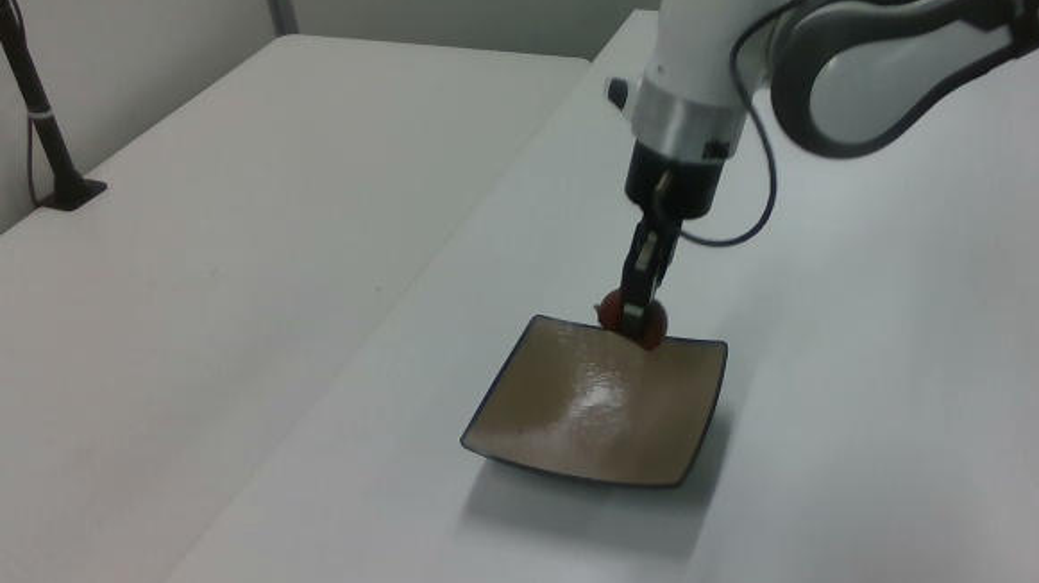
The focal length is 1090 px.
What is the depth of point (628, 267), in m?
0.873
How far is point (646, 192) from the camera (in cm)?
87.1
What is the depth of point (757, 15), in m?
0.787
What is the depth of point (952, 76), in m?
0.726
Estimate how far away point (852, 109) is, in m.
0.723
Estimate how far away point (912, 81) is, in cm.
72.1
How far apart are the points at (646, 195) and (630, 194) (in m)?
0.018
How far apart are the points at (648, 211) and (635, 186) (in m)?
0.023
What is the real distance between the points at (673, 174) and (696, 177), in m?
0.019
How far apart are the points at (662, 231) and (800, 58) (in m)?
0.202
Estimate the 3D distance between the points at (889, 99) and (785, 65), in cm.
7.2
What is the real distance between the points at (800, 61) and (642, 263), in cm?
21.6
